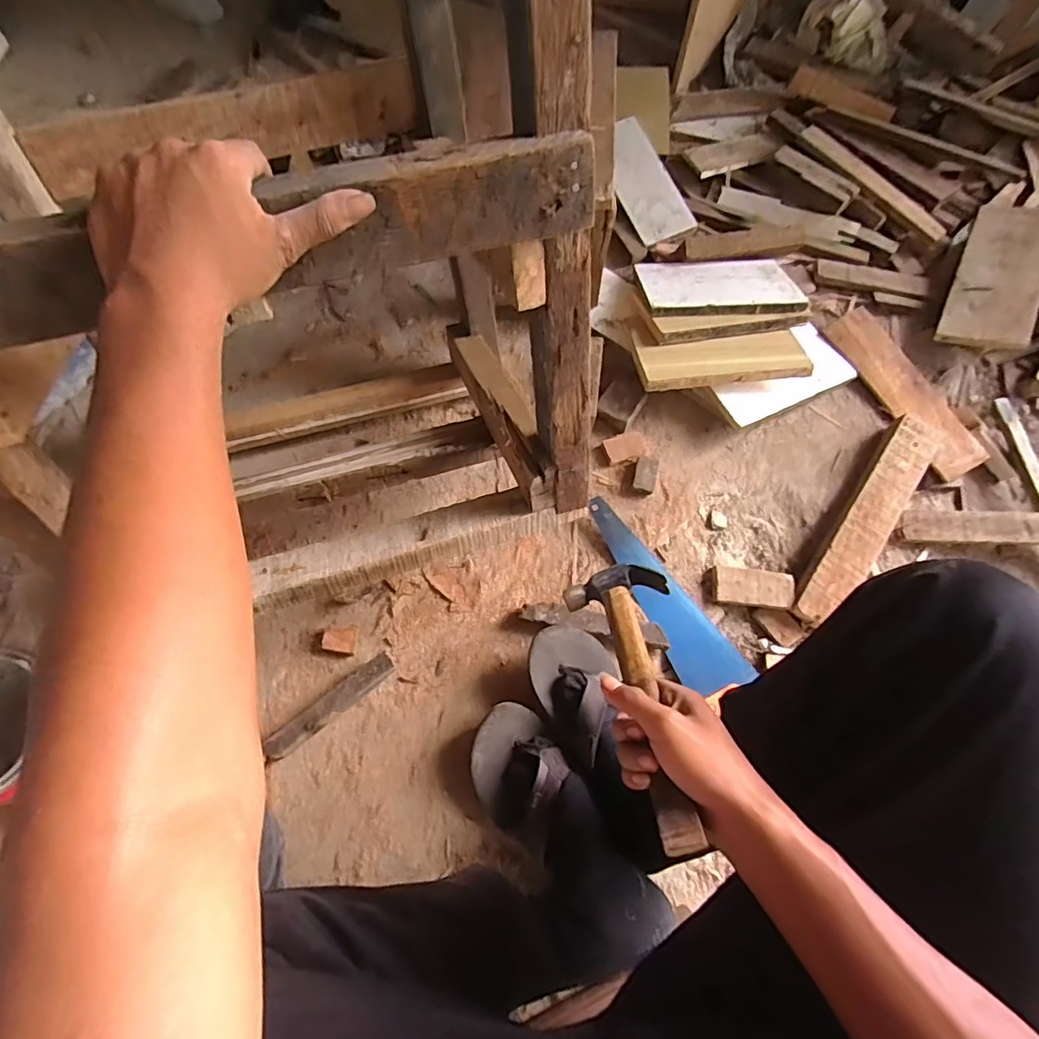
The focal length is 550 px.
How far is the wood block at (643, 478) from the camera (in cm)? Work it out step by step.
Edge pixels: (649, 456), (641, 495)
True size across the view ≈ 5.9 cm
Size in pixels = √((649 − 641)² + (495 − 456)²) = 40 px
Depth = focal length × true size ÷ size in pixels = 550 × 5.9 ÷ 40 = 81.1 cm
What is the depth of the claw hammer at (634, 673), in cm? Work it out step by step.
Edge pixels: (597, 571), (708, 850)
True size across the view ≈ 24.2 cm
Size in pixels = √((708 − 597)² + (850 − 571)²) = 300 px
Depth = focal length × true size ÷ size in pixels = 550 × 24.2 ÷ 300 = 44.4 cm
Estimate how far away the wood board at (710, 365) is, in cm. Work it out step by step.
Edge pixels: (634, 360), (812, 362)
True size across the view ≈ 27.2 cm
Size in pixels = √((812 − 634)² + (362 − 360)²) = 178 px
Depth = focal length × true size ÷ size in pixels = 550 × 27.2 ÷ 178 = 84.0 cm
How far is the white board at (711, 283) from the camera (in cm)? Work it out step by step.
Edge pixels: (641, 292), (799, 287)
True size across the view ≈ 25.8 cm
Size in pixels = √((799 − 641)² + (292 − 287)²) = 158 px
Depth = focal length × true size ÷ size in pixels = 550 × 25.8 ÷ 158 = 89.8 cm
